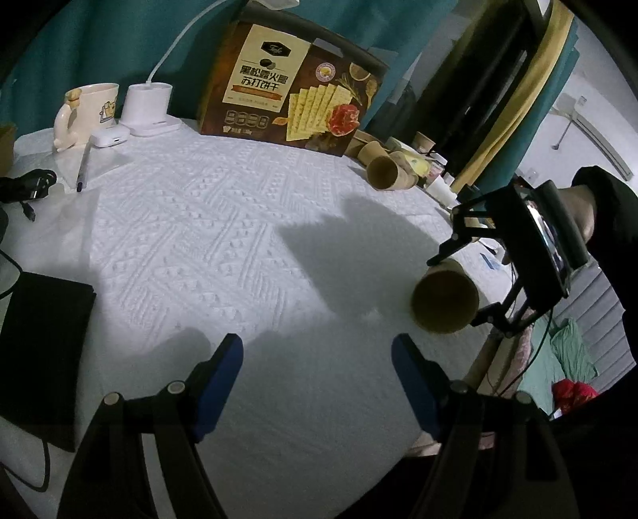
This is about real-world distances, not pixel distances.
- the point at column 249, row 455 ↔ the point at column 369, row 343 distance: 136 millimeters
- depth of the point at column 273, row 79: 323 millimeters
- farther of the point at column 262, row 279 and the point at column 327, row 470: the point at column 262, row 279
- estimated 3D distance, the point at column 361, row 272 to the point at column 303, row 117: 347 millimeters
- point-to-point distance the point at column 327, row 470–the point at column 273, row 79: 509 millimeters
- camera range to the point at column 249, row 455: 109 millimeters
